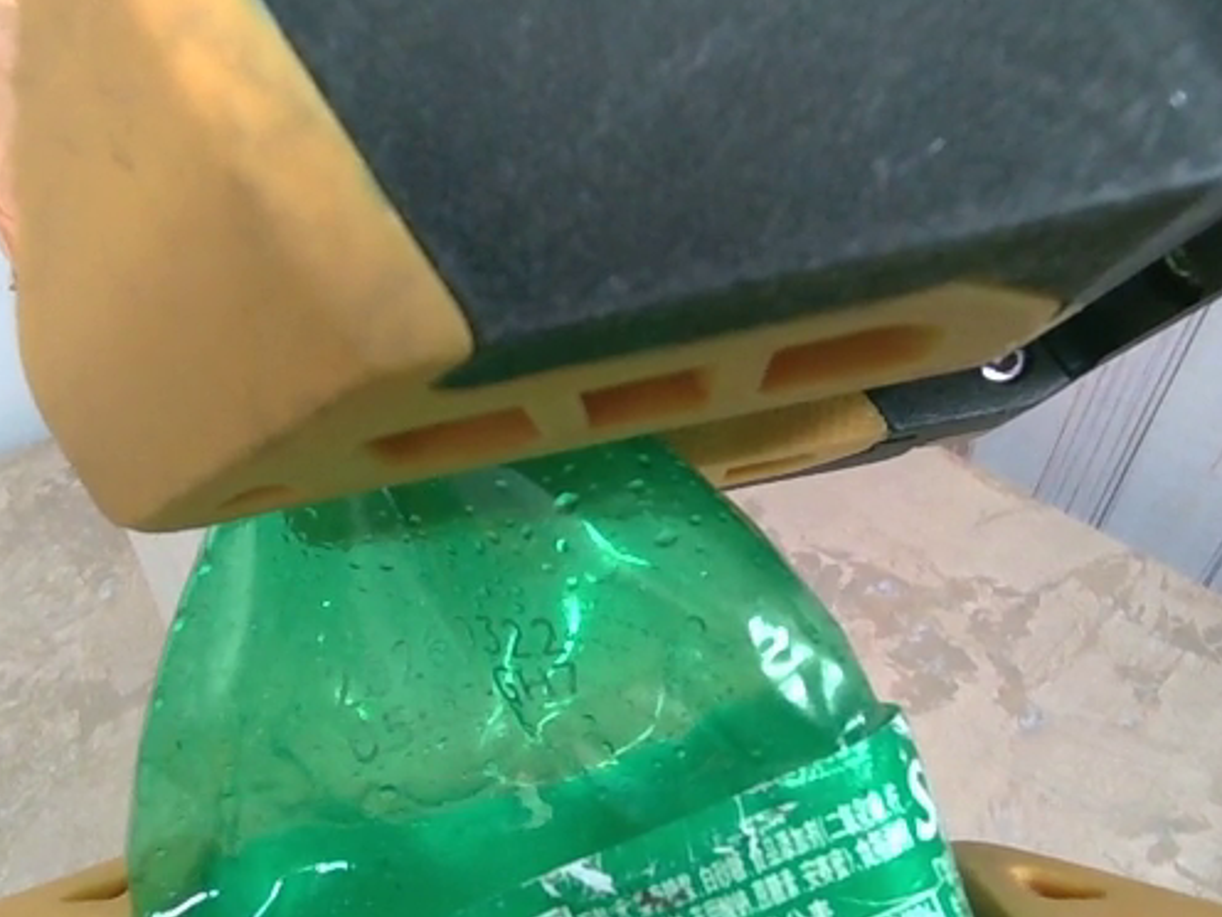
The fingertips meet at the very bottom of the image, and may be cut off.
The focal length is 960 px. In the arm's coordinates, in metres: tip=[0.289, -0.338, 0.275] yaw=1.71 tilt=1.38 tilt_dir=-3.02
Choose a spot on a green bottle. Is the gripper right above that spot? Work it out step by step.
Green bottle: at (533, 819)
Where the gripper would land: (589, 886)
Gap right in the image: about -0.006 m
Gap up in the image: about -0.014 m (measured in the arm's xy plane; from this camera angle, the point appears above the landing spot)
Image right, in the arm's axes = (cos(yaw), sin(yaw)) = (cos(1.71), sin(1.71)) = (-0.139, 0.990)
Image up, in the arm's axes = (-sin(yaw), cos(yaw)) = (-0.990, -0.139)
Move = gap right * image right + gap up * image up = -0.006 * (-0.139, 0.990) + (-0.014) * (-0.990, -0.139) = (0.015, -0.004) m
Target = tip + move = (0.289, -0.338) + (0.015, -0.004) = (0.304, -0.342) m
Distance to move = sqrt(0.015^2 + (-0.004)^2) = 0.016 m
Lined up (within 0.02 m)? 0.016 < 0.02, so yes
